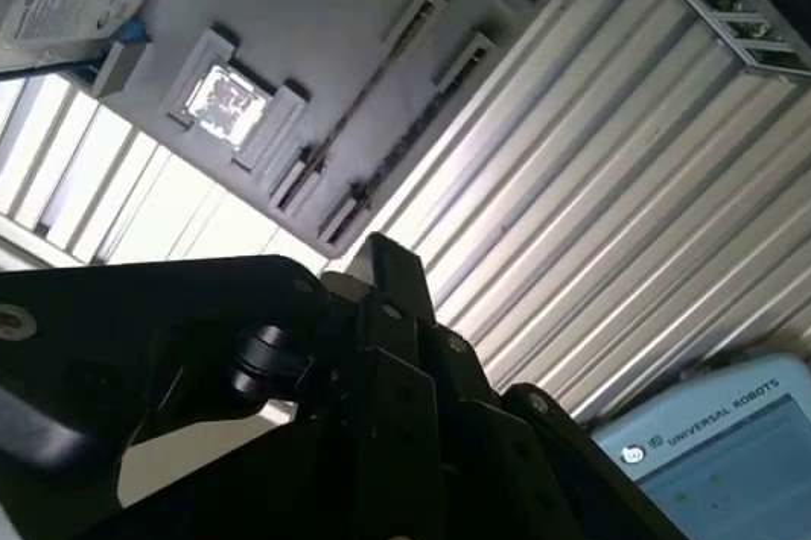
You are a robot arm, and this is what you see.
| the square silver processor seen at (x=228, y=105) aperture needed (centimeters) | 3.6 |
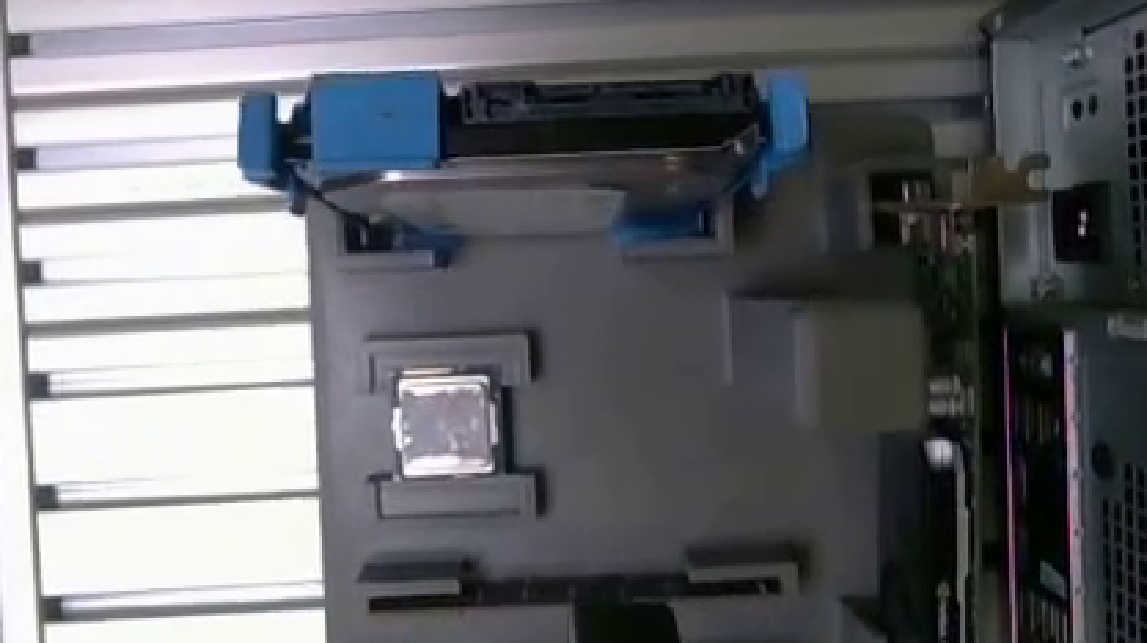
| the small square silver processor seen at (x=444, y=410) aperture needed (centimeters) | 3.4 |
